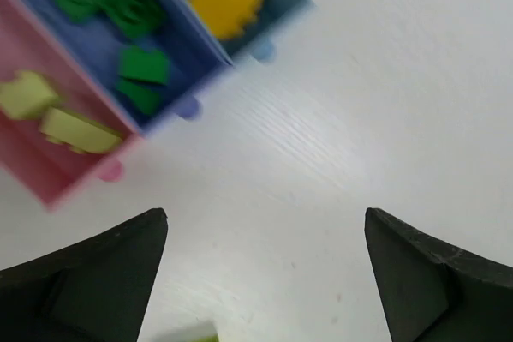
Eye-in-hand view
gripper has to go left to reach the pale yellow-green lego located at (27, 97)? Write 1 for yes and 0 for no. 1
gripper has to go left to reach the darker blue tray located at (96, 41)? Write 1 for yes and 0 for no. 1
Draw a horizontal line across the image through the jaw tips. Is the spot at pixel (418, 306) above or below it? Below.
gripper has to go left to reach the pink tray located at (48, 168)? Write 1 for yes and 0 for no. 1
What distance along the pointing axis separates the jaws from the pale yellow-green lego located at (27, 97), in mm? 104 mm.
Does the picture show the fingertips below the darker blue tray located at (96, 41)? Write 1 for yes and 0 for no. 1.
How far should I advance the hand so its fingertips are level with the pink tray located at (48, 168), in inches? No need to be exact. 3 in.
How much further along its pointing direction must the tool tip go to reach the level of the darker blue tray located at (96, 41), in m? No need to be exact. 0.16 m.
